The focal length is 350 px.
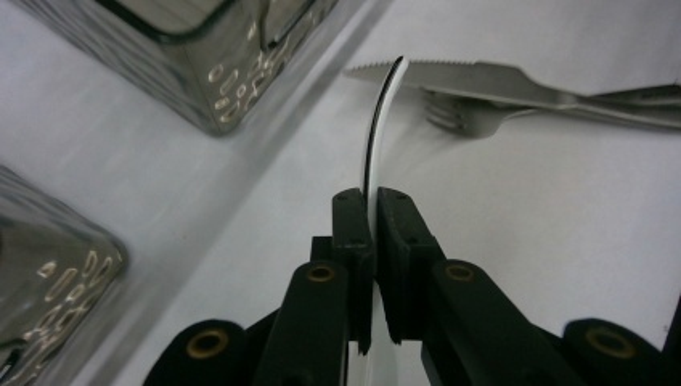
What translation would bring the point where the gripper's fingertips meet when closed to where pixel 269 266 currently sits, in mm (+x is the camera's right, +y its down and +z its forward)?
(-42, 26, 46)

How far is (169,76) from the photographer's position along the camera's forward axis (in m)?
0.119

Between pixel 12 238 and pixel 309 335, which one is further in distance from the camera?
pixel 12 238

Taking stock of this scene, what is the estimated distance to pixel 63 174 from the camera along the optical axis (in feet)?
0.502

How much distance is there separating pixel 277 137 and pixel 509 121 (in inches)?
5.10

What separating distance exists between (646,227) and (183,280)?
246mm

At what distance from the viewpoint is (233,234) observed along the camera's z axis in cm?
16.0

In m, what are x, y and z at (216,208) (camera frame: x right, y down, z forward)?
(-0.058, 0.007, 0.161)

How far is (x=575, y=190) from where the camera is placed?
0.193 meters

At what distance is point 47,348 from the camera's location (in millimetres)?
125

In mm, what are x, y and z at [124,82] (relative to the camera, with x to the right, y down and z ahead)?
(-104, -53, 166)

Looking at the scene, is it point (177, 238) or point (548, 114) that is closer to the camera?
point (177, 238)

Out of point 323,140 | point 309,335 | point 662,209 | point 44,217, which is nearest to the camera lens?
point 309,335

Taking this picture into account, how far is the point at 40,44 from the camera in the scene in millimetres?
163

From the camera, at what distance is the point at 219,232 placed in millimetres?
159

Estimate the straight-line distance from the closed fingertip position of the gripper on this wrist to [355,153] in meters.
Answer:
0.069

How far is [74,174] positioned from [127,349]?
80 millimetres

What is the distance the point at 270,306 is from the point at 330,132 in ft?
0.289

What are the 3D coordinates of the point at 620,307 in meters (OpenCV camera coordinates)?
(0.148, 0.060, 0.182)

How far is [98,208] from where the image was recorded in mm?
153

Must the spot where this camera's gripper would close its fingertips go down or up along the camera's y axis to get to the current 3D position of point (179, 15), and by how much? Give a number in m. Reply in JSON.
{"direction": "up", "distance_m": 0.057}

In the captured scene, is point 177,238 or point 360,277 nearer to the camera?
point 360,277

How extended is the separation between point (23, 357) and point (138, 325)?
0.038m

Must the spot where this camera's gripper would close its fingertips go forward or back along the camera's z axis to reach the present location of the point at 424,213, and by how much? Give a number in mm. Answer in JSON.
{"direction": "forward", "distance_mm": 63}

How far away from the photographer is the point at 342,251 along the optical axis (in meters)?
0.075

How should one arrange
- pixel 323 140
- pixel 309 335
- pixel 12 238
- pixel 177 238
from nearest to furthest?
1. pixel 309 335
2. pixel 12 238
3. pixel 177 238
4. pixel 323 140
